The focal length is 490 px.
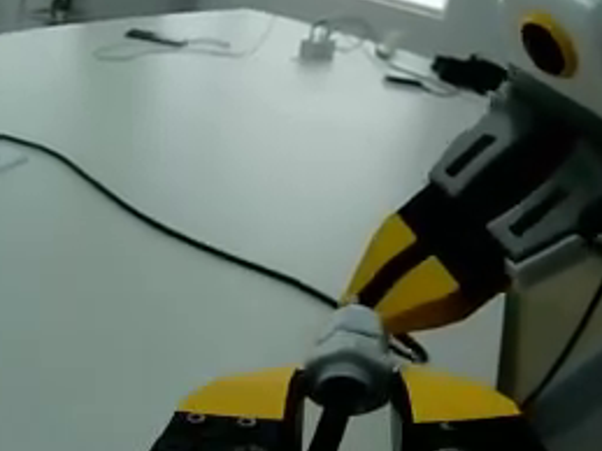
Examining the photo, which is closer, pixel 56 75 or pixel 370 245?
pixel 370 245

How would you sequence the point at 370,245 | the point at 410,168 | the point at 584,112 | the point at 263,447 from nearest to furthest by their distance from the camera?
1. the point at 263,447
2. the point at 584,112
3. the point at 370,245
4. the point at 410,168

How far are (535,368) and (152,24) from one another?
1713 millimetres

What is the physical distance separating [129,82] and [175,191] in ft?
1.390

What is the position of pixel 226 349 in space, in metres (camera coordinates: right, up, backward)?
(-0.059, -0.099, -0.378)

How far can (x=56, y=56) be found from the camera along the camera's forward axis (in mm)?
928

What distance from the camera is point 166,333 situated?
377mm

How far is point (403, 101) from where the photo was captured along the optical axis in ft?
3.778

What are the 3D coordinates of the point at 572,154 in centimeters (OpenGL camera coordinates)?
(11.4, 2.7, -18.3)

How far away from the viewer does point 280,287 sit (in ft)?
1.510

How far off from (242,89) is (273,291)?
631mm

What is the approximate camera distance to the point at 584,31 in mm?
137

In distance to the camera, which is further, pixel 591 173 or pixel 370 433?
pixel 370 433

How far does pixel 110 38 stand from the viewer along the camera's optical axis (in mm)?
1144

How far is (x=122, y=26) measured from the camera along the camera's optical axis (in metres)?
1.292

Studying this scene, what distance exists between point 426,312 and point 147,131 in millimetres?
609

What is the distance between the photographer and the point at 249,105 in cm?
89.4

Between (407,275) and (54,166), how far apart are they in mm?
504

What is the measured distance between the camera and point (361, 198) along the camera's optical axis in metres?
0.649

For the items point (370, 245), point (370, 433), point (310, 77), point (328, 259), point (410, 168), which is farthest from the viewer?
point (310, 77)

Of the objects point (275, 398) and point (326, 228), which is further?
point (326, 228)

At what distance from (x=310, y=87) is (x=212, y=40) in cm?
42.1

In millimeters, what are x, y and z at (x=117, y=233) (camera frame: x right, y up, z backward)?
(-186, -12, -476)
